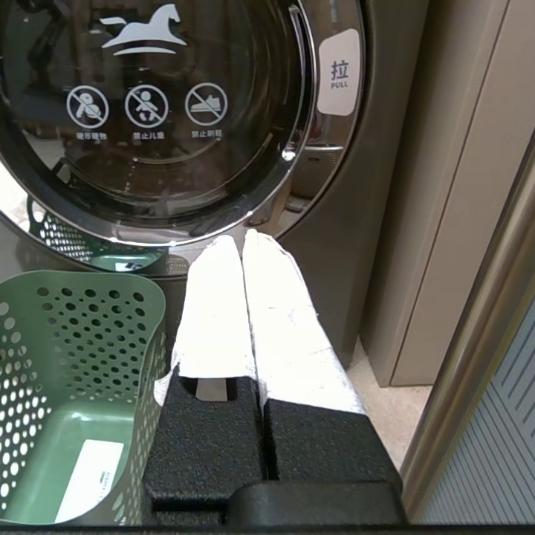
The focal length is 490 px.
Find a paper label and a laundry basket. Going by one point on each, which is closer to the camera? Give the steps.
Paper label: at (339, 50), depth: about 56.1 cm
Laundry basket: at (15, 444), depth: about 78.3 cm
Compare the depths: 56.1 < 78.3
Closer: paper label
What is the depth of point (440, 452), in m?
0.42
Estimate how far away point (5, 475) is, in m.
0.75
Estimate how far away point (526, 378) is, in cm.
32.9
